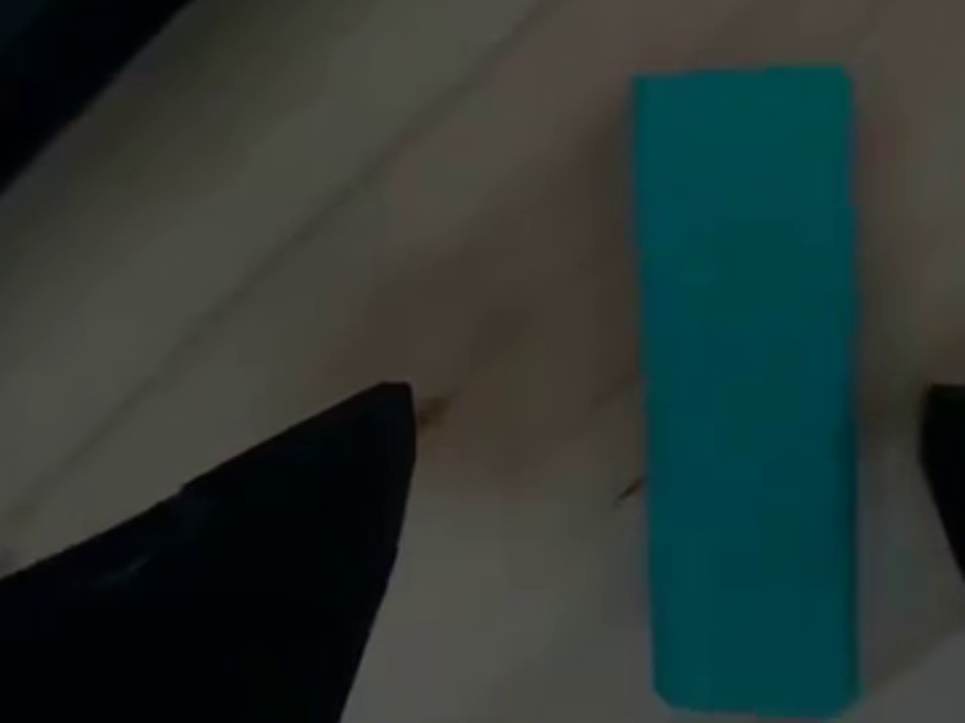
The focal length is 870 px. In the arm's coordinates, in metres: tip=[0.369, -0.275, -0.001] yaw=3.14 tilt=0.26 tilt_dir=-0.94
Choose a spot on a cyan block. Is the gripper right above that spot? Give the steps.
Cyan block: pixel (742, 380)
Going straight down, the gripper lands at: (678, 410)
Gap right in the image ≈ 0.008 m
Gap up in the image ≈ 0.006 m
Image right, in the arm's axes = (cos(yaw), sin(yaw)) = (cos(3.14), sin(3.14)) = (-1.000, 0.002)
Image up, in the arm's axes = (-sin(yaw), cos(yaw)) = (-0.002, -1.000)
Move = gap right * image right + gap up * image up = 0.008 * (-1.000, 0.002) + 0.006 * (-0.002, -1.000) = (-0.008, -0.006) m
Target = tip + move = (0.369, -0.275) + (-0.008, -0.006) = (0.361, -0.281) m
Length of the move = sqrt((-0.008)^2 + (-0.006)^2) = 0.010 m
Lined up (within 0.02 m)? 0.010 < 0.02, so yes
